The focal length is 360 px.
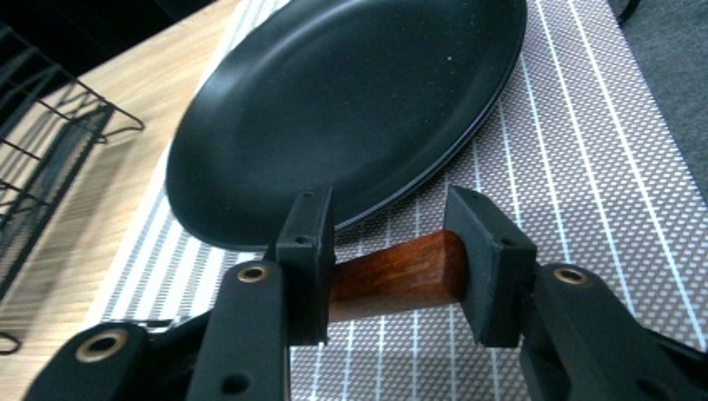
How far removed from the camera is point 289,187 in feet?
0.60

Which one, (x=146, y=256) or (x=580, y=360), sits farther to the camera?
(x=146, y=256)

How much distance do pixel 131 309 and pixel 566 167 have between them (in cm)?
23.2

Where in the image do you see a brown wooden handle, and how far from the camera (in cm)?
(393, 271), 8.7 cm

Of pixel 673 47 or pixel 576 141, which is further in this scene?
pixel 673 47

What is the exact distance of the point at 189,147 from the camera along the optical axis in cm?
23.1

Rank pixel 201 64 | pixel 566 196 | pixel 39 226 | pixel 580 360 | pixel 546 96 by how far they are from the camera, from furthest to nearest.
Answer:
1. pixel 201 64
2. pixel 39 226
3. pixel 546 96
4. pixel 566 196
5. pixel 580 360

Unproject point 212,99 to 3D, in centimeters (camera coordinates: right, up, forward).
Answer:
(-9.8, 7.1, 25.4)

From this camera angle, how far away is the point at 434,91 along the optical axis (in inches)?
6.76

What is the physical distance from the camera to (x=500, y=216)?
82 mm

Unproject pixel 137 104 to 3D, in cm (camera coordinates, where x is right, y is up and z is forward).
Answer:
(-23.3, 10.3, 39.0)

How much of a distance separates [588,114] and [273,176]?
147 millimetres

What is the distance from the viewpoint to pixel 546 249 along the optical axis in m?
0.12

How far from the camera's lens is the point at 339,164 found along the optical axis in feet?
0.58

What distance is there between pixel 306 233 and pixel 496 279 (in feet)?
0.13

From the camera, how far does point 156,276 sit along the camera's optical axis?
21.4 cm

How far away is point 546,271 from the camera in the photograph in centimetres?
6.8

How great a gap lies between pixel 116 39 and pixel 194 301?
59.91 inches

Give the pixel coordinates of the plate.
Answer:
[334,107]
